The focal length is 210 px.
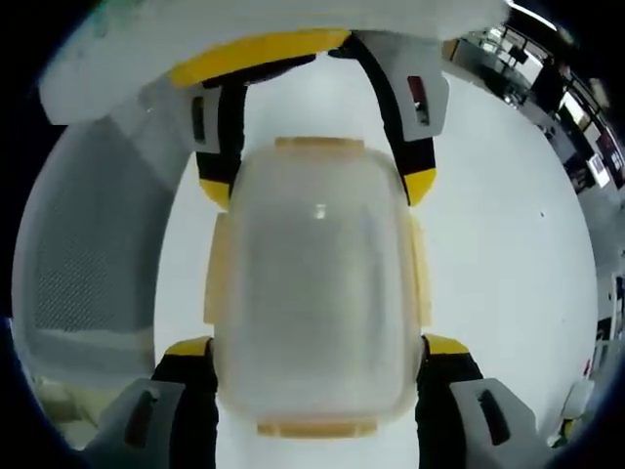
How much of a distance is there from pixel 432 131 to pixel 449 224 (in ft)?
0.50

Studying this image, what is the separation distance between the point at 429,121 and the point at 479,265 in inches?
7.26

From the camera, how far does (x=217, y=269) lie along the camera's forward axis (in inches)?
4.19

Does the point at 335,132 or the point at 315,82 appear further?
the point at 315,82

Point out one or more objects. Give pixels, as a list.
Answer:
- container (315,278)

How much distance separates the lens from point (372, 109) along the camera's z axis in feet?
0.83

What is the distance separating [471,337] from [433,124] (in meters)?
0.20

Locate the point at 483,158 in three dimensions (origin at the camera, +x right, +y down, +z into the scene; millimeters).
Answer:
(275, -133, 235)

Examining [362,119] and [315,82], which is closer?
[362,119]

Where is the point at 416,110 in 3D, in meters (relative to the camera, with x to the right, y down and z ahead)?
(0.044, -0.057, 0.070)

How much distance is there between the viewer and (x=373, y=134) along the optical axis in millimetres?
233

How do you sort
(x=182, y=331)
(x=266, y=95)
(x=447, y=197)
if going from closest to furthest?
1. (x=182, y=331)
2. (x=447, y=197)
3. (x=266, y=95)

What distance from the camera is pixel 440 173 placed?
21.5cm

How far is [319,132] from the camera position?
23.1 centimetres

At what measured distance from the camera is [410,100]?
0.06 meters

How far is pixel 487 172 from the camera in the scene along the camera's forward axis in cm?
22.4

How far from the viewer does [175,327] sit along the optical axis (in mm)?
152

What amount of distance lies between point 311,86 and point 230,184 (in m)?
0.28
